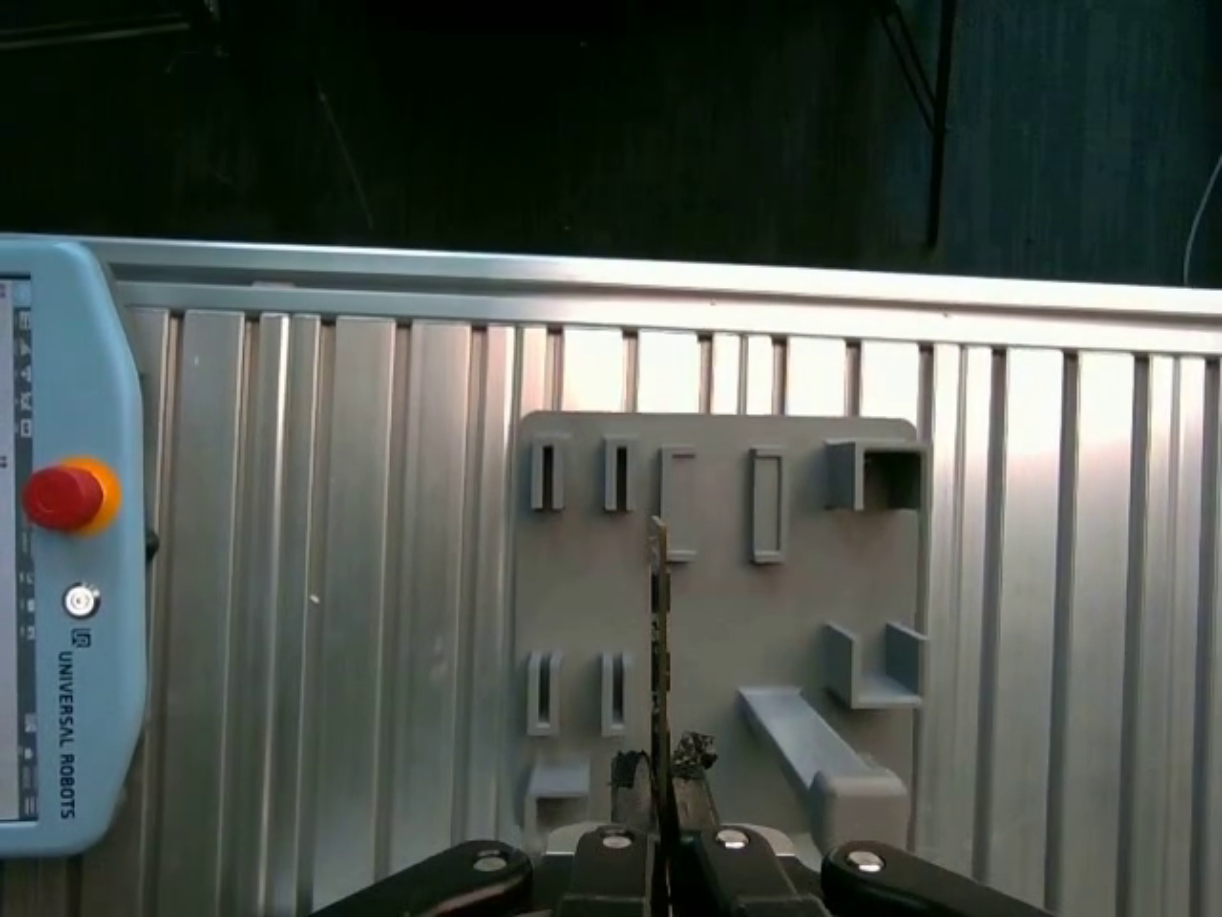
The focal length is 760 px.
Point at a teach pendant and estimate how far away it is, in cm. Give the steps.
Pixel: (58, 574)
Edges: (73, 243), (73, 853)
Apparent size = 853 − 243 = 610 px
Actual size ≈ 28.9 cm
Depth = focal length × actual size / apparent size = 760 × 28.9 / 610 = 36.0 cm
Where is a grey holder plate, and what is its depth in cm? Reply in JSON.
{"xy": [726, 669], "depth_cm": 39.1}
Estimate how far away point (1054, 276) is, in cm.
122.7
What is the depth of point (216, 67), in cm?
117.9
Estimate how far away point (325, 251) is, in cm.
39.4
